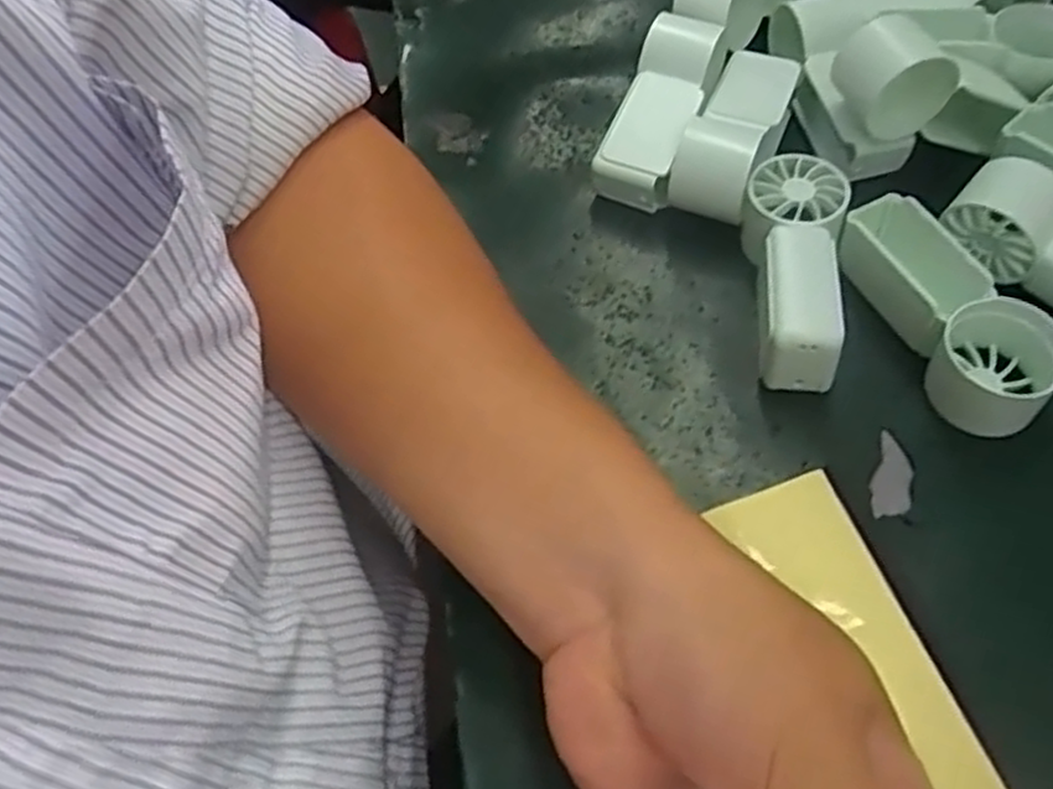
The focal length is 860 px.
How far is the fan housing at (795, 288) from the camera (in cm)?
33.1
